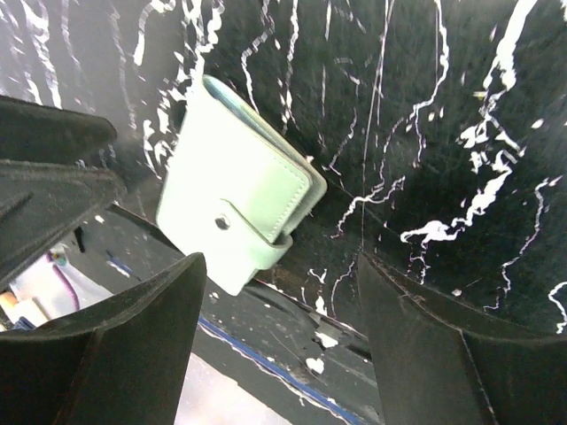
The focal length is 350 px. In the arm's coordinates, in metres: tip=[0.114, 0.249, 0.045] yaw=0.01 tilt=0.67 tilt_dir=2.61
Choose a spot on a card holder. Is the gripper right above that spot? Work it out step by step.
Card holder: at (239, 188)
Where the gripper would land: (320, 226)
Offset right in the picture ≈ -0.035 m
Offset up in the picture ≈ 0.018 m
Picture right, in the arm's axes = (cos(yaw), sin(yaw)) = (cos(0.01), sin(0.01)) = (1.000, 0.010)
Picture up, in the arm's axes = (-sin(yaw), cos(yaw)) = (-0.010, 1.000)
Move = offset right * picture right + offset up * picture up = -0.035 * (1.000, 0.010) + 0.018 * (-0.010, 1.000) = (-0.035, 0.018) m
Target = tip + move = (0.114, 0.249) + (-0.035, 0.018) = (0.079, 0.267) m
Length of the move = sqrt((-0.035)^2 + 0.018^2) = 0.039 m
Lined up (within 0.02 m)? 0.039 >= 0.02, so no
